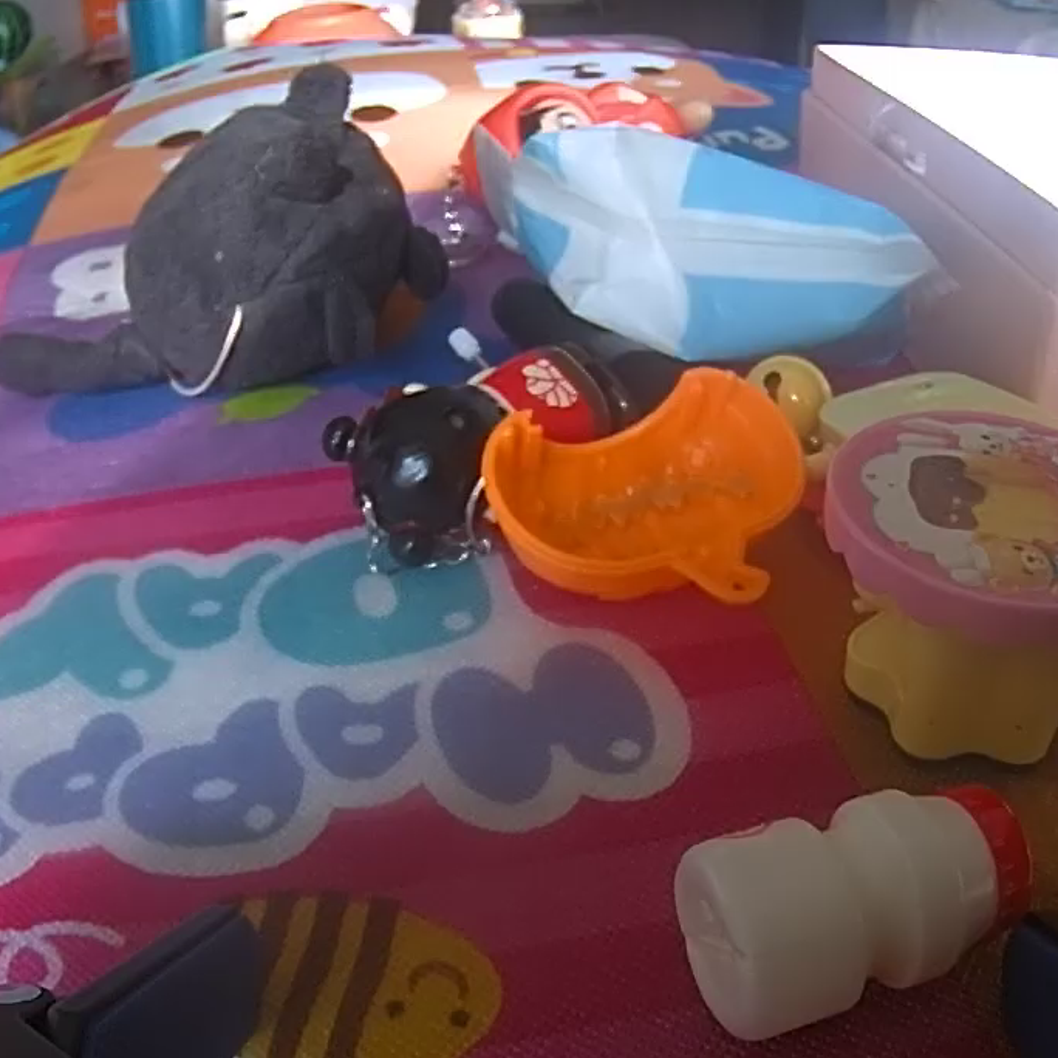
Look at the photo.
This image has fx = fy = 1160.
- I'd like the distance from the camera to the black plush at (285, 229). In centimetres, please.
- 25.3 centimetres
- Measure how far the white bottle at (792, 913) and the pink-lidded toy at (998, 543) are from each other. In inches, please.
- 2.5 inches
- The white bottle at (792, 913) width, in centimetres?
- 2.1 centimetres
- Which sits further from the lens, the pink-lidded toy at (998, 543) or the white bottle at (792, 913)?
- the pink-lidded toy
